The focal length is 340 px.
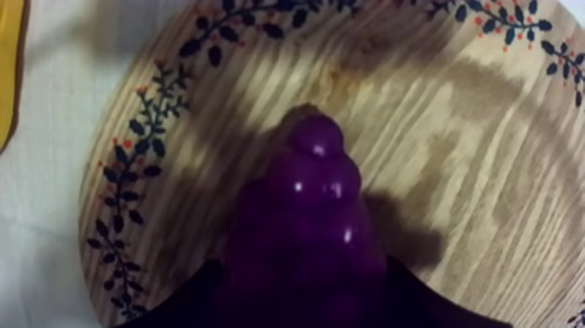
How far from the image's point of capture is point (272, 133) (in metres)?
0.14

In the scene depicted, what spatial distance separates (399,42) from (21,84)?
7.53 inches

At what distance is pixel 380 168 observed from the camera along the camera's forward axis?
5.46 inches

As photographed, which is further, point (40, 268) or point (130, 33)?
point (40, 268)

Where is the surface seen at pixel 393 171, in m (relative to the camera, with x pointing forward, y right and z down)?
(0.139, 0.043, 0.002)

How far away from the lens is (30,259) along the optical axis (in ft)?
0.55

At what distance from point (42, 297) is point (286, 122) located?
8.16 inches

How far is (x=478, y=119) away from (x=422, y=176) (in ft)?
0.12

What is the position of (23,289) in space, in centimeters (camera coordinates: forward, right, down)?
(17.3, -19.3, 8.8)

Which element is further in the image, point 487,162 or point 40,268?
point 40,268

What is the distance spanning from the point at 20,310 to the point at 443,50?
321 millimetres

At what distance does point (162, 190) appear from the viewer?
14.1 centimetres

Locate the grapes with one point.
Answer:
(313, 201)

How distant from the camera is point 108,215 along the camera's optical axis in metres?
0.14

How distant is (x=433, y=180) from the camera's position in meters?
0.14

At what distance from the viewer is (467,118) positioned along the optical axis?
0.427 ft

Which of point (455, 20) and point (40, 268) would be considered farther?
point (40, 268)

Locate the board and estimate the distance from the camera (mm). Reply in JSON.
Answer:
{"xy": [487, 174], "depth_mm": 136}

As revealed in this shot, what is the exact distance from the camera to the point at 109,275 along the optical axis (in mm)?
149
